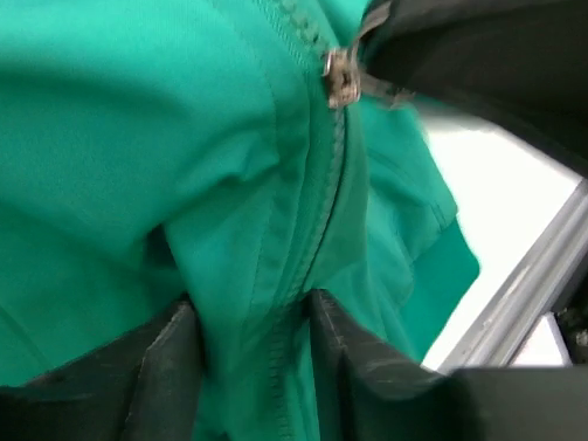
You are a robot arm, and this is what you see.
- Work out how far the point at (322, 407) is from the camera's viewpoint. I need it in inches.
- 4.4 in.
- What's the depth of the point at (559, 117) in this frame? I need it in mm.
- 88 mm.
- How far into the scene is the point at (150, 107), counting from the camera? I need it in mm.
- 101 mm.
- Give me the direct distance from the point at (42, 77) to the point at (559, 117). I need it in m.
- 0.105 m.
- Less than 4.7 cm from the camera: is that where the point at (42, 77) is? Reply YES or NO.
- NO.
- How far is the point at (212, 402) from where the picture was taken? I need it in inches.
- 5.4 in.
